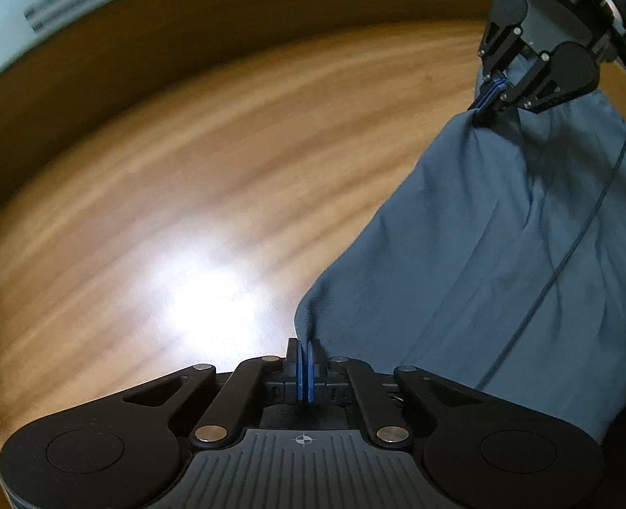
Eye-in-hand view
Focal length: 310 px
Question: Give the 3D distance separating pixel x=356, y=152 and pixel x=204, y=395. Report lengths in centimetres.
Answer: Best guess: 22.0 cm.

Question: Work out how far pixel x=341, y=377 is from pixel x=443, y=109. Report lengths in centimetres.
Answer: I'd say 30.3 cm.

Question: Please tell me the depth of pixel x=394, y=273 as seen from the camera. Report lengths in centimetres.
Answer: Somewhere near 18.3 cm.

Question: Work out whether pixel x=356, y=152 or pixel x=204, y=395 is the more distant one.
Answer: Pixel x=356, y=152 is deeper.

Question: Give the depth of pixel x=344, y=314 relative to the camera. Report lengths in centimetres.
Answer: 17.1 cm.

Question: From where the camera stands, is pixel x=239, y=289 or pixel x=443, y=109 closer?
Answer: Pixel x=239, y=289 is closer to the camera.

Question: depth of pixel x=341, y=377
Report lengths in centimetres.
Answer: Maybe 9.8 cm.

